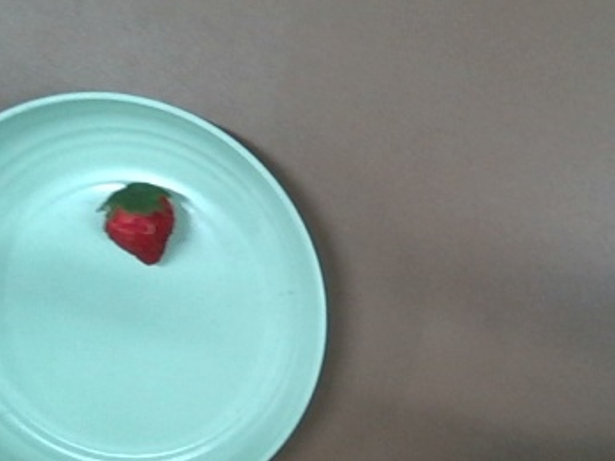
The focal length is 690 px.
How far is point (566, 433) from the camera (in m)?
0.351
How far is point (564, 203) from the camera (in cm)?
33.0
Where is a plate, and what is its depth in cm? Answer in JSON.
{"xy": [100, 380], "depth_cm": 33.5}
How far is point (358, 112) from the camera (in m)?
0.321
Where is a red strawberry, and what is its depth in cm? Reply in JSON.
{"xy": [139, 211], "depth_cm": 29.7}
